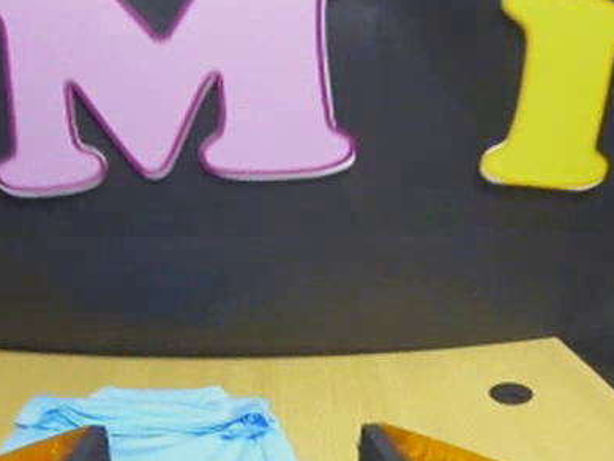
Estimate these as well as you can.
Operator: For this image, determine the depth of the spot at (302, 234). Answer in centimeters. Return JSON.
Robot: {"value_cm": 56.1}
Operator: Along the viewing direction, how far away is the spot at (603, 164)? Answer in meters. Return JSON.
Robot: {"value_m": 0.577}
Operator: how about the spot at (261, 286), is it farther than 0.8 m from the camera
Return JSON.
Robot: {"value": false}
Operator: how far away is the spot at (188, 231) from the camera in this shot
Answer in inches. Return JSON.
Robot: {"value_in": 21.4}
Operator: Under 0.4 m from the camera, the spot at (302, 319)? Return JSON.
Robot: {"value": false}
